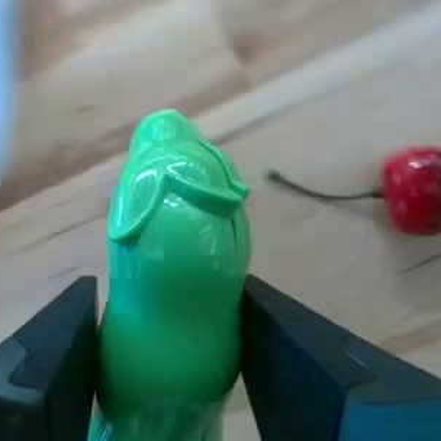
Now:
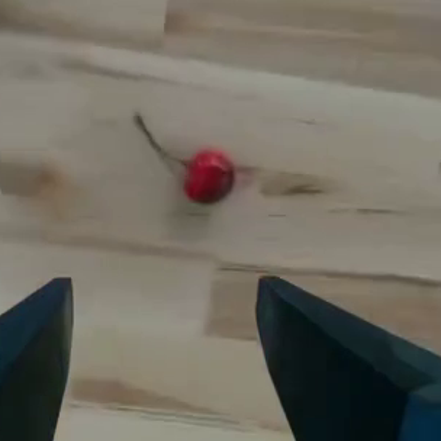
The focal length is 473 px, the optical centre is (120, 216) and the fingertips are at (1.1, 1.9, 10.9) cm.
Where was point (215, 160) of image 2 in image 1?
[418, 159]
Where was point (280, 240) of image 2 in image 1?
out of view
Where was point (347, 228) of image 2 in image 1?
out of view
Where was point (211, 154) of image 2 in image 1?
[405, 157]
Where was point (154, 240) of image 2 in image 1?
[399, 325]
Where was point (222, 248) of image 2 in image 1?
out of view
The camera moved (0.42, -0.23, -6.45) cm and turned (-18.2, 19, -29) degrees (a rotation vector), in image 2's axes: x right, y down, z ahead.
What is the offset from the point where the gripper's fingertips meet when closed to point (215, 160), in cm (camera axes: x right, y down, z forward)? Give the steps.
In image 1: (418, 159)
Lens distortion: small
Corrected for the turn = (418, 159) rotated by (18.2, -19, 29) degrees = (270, 126)
Shift in x = 270 − 215 = 55 px
Pixels from centre = 270 − 120 = 150 px
Depth = (focal length × move right − pixels from centre × move ahead) ÷ shift = (473 × 0.42 − 150 × (-6.45)) ÷ 55 = (198.66 − (-967.5)) ÷ 55 = 1166.16 ÷ 55 = 21.2 cm
Right of the camera = (x − centre x) × depth ÷ focal length = (215 − 120) × 21.2 ÷ 473 = 4.3 cm
Down from the camera = (y − centre y) × depth ÷ focal length = (160 − 216) × 21.2 ÷ 473 = -2.5 cm
Offset = (right, down, depth) − fingertips = (4.3, -2.5, 21.2) − (1.1, 1.9, 10.9) = (3.2, -4.4, 10.3) cm
Would the fingertips close on that exact spot? no
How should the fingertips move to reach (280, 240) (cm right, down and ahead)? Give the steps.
In image 1: out of view, so can't triangulate
Estimated depth ≈ 23.1 cm
Right of the camera = (x − centre x) × depth ÷ focal length = (280 − 120) × 23.1 ÷ 473 = 7.8 cm
Down from the camera = (y − centre y) × depth ÷ focal length = (240 − 216) × 23.1 ÷ 473 = 1.2 cm
Offset = (right, down, depth) − fingertips = (7.8, 1.2, 23.1) − (1.1, 1.9, 10.9) = (6.7, -0.7, 12.2) cm
Would the fingertips close on that exact spot? no
